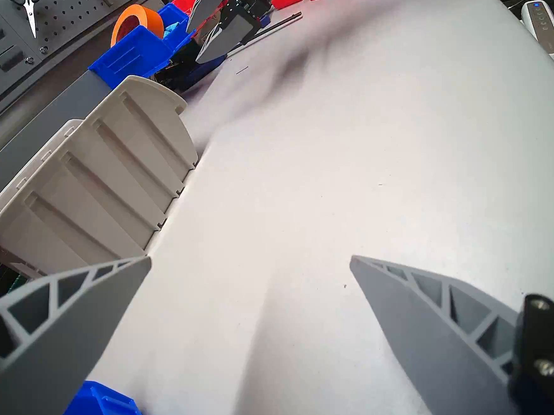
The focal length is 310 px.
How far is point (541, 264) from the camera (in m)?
0.11
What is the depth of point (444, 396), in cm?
6.2
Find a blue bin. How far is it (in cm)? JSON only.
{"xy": [138, 54], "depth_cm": 50.3}
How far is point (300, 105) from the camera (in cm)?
32.7
